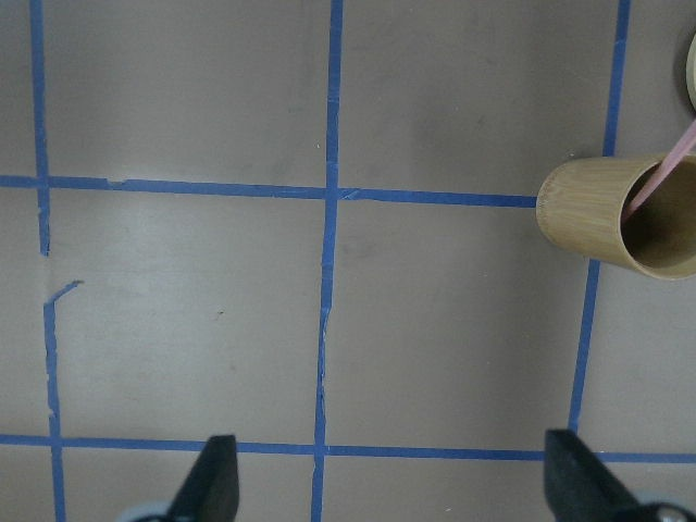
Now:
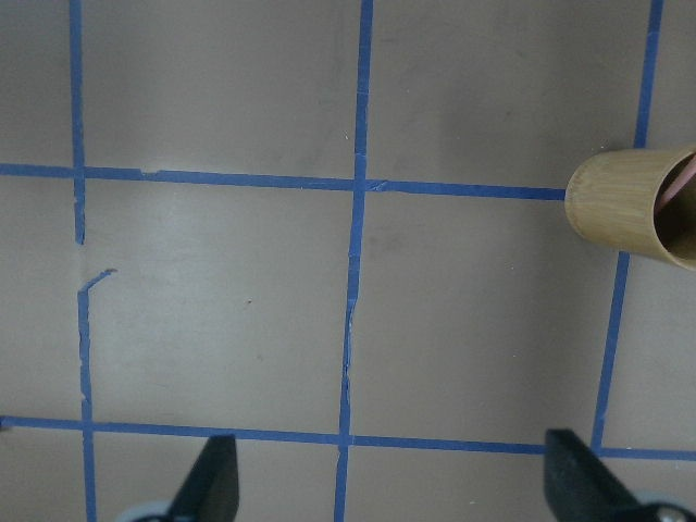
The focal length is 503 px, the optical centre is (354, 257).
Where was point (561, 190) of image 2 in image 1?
[532, 198]
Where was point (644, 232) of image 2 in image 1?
[611, 241]
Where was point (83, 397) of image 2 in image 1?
[51, 412]
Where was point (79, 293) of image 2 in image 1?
[45, 305]
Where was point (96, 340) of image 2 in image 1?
[63, 354]
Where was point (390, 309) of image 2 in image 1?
[364, 318]
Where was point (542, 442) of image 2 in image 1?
[516, 447]
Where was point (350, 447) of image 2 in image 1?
[326, 457]
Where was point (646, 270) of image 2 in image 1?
[615, 277]
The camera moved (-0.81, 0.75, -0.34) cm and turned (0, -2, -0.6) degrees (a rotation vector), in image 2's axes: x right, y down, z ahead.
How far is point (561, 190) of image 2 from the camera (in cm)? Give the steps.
In image 1: (532, 198)
Lens distortion: small
Corrected for the turn = (532, 198) rotated by (0, 2, 0.6) degrees = (553, 199)
Parallax in y = 199 - 190 = 9 px, too small to triangulate
Estimated depth: about 43.6 cm
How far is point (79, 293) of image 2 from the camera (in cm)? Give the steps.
In image 1: (45, 305)
Lens distortion: small
Corrected for the turn = (45, 305) rotated by (0, 2, 0.6) degrees = (68, 301)
Parallax in x = 68 - 79 = -11 px
Pixels from centre = 68 - 354 = -286 px
Depth = (focal length * move right - pixels from centre * move ahead) / parallax = (503 * (-0.81) - (-286) * (-0.34)) / (-11) = (-407.43 - 97.24) / (-11) = -504.67 / (-11) = 45.9 cm
